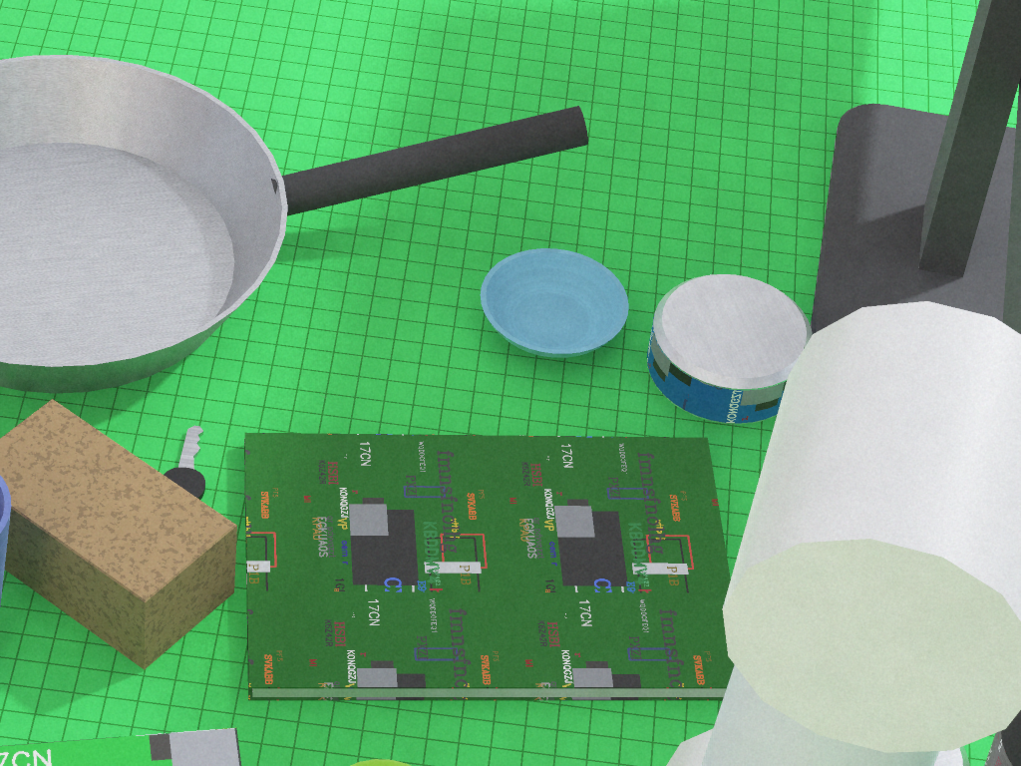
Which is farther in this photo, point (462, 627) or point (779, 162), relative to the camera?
point (779, 162)

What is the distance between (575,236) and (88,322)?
278 mm

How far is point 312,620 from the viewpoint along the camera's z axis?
142.4 centimetres

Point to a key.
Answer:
[186, 467]

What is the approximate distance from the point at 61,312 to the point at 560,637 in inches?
13.08

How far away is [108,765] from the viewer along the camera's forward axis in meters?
1.005

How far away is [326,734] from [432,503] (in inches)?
5.81

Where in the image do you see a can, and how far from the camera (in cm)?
[726, 347], 154.5 cm

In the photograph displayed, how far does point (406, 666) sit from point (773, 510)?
1.676 feet

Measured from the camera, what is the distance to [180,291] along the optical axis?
1.578m

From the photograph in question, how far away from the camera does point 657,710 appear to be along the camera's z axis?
4.658 feet

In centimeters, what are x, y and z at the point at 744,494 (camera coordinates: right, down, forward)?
(12.0, 5.7, 152.2)

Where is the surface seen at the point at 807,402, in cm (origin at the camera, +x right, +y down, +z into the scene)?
(9.6, 0.6, 95.7)

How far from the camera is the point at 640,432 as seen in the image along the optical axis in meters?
1.545

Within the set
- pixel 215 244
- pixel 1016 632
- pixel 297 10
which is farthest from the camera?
pixel 297 10

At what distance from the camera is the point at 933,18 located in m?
1.809

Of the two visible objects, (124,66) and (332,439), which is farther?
(124,66)

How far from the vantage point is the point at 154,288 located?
1578 millimetres

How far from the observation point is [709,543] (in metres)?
1.483
